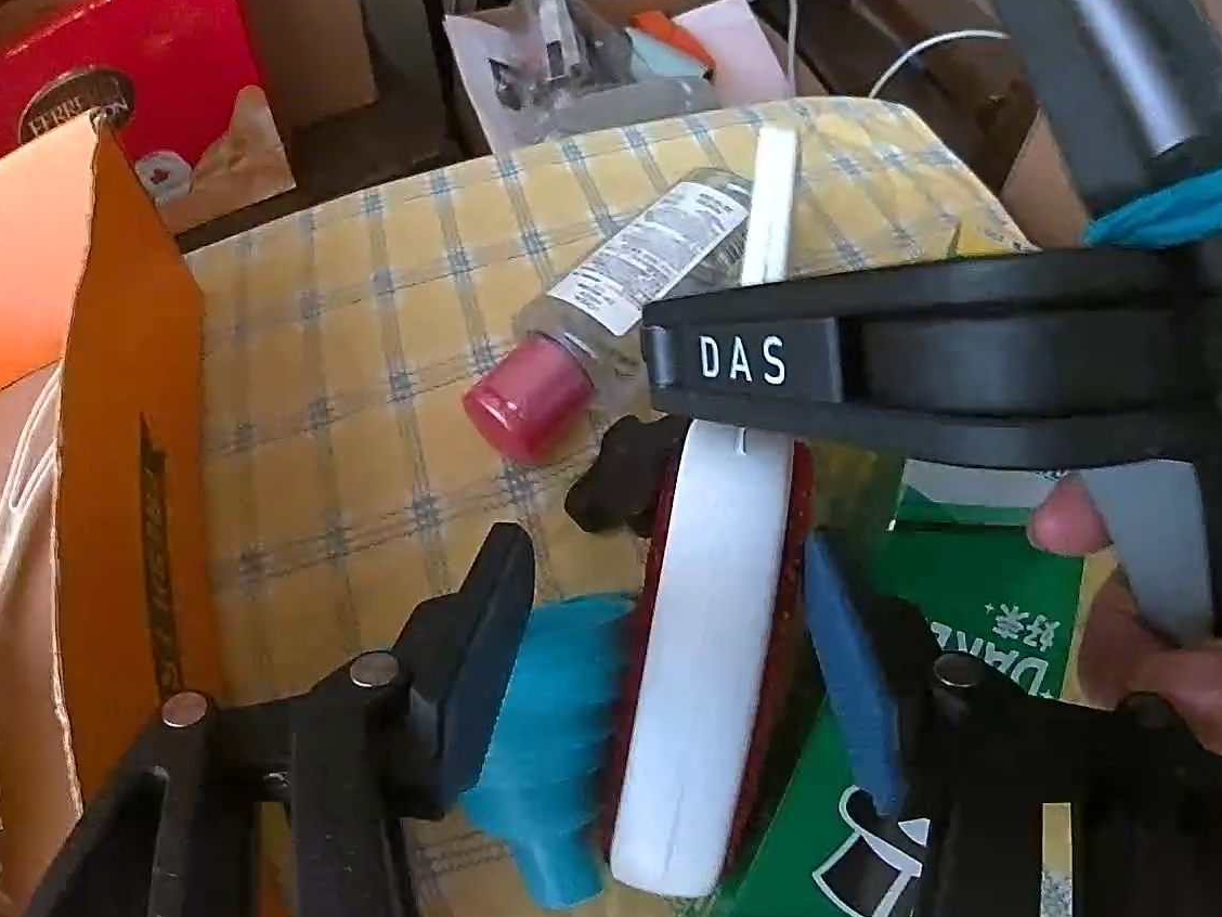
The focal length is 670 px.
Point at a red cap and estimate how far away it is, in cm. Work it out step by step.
Position in the image: (537, 391)
Opposite edges: (487, 440), (572, 355)
Apparent size = √((572 - 487)² + (440 - 355)²) = 120 px
Physical size ≈ 3.4 cm
Depth = focal length · physical size / apparent size = 670 · 3.4 / 120 = 19.0 cm
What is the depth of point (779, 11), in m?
0.676
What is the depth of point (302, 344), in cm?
21.4
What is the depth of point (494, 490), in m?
0.190
